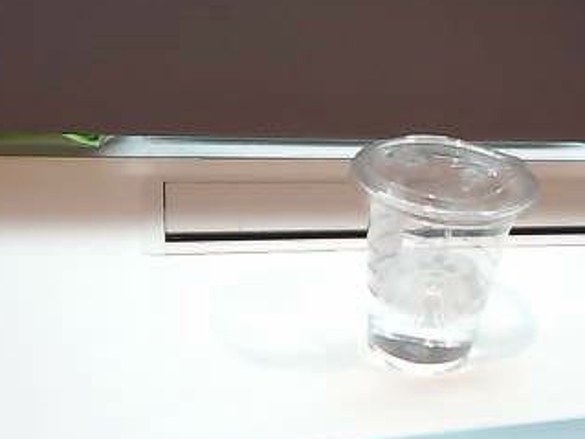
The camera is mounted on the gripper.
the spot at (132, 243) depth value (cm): 55.0
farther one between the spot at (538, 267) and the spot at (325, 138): spot at (325, 138)
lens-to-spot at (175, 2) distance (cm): 60.5
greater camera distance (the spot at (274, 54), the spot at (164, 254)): spot at (274, 54)
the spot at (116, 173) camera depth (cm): 64.1
